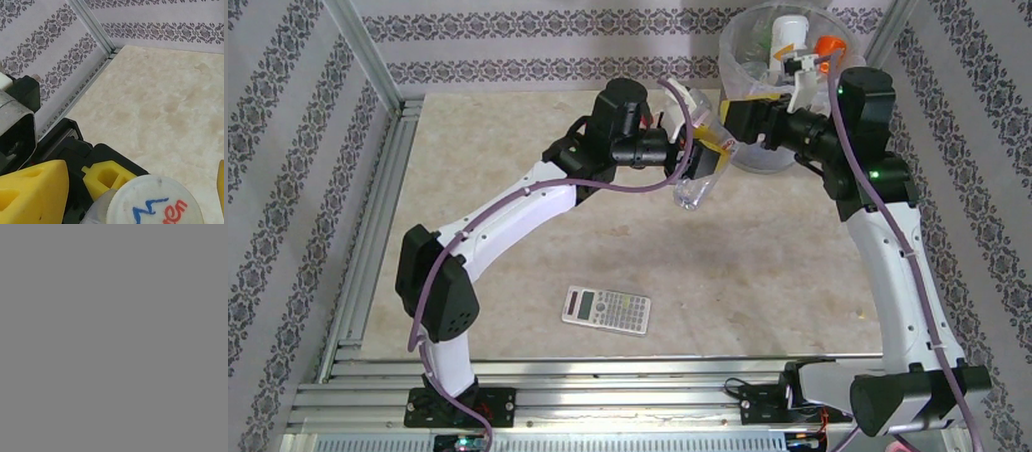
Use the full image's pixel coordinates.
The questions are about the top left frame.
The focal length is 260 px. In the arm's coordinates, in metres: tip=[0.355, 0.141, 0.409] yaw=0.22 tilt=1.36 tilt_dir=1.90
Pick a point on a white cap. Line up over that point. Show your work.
White cap: pixel (154, 206)
Where the gripper would land: (143, 172)
Error right in the image ≈ 0.002 m
Error up in the image ≈ -0.012 m
Image right, in the arm's axes = (cos(yaw), sin(yaw)) = (cos(0.22), sin(0.22)) = (0.976, 0.218)
Image up, in the arm's axes = (-sin(yaw), cos(yaw)) = (-0.218, 0.976)
Move = error right × image right + error up × image up = 0.002 × (0.976, 0.218) + (-0.012) × (-0.218, 0.976) = (0.005, -0.011) m
Target = tip + move = (0.355, 0.141) + (0.005, -0.011) = (0.360, 0.130) m
Length of the move = √(0.005² + (-0.011)²) = 0.012 m
Lined up before moving (within 0.02 m)? 0.012 < 0.02, so yes
